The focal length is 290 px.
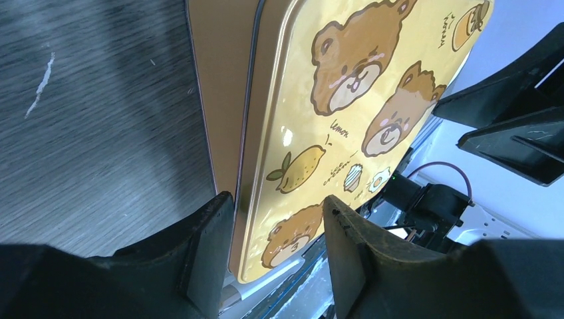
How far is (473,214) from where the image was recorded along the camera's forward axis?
48.5 centimetres

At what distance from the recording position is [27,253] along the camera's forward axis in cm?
3.4

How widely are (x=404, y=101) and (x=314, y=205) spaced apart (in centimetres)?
9.1

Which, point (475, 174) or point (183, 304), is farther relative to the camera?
point (475, 174)

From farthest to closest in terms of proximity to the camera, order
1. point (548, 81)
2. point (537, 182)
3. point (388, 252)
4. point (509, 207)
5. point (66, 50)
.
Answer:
point (509, 207) → point (548, 81) → point (537, 182) → point (66, 50) → point (388, 252)

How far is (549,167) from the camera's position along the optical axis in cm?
22.5

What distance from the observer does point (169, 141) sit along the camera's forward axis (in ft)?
0.510

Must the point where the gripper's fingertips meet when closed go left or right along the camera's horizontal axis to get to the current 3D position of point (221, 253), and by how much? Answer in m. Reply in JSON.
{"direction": "left", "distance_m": 0.022}

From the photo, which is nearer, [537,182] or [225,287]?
[537,182]

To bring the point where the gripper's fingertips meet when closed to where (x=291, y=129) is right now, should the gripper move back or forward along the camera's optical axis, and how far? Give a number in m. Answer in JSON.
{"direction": "back", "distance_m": 0.026}

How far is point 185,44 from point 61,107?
0.058 meters

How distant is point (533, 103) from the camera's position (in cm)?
25.1

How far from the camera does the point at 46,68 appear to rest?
100mm

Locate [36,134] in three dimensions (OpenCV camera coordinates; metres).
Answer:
(-0.094, -0.010, 0.108)

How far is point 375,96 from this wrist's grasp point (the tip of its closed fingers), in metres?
0.076

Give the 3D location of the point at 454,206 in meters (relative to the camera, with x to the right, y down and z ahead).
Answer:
(0.302, 0.079, 0.499)

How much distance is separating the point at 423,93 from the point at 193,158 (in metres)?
0.164

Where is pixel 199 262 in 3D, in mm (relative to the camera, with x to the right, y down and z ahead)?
(-25, 31, 87)

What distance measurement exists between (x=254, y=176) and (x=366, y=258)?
2.73 inches

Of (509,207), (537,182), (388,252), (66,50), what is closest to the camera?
(388,252)

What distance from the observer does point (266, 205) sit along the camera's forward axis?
0.145 meters

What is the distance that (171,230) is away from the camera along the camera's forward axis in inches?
3.66

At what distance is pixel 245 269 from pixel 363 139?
108 mm

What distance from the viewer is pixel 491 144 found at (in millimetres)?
218

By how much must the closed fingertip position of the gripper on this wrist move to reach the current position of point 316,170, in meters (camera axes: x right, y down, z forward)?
(0.022, -0.013, 0.012)

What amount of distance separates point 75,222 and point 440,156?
2.929 ft
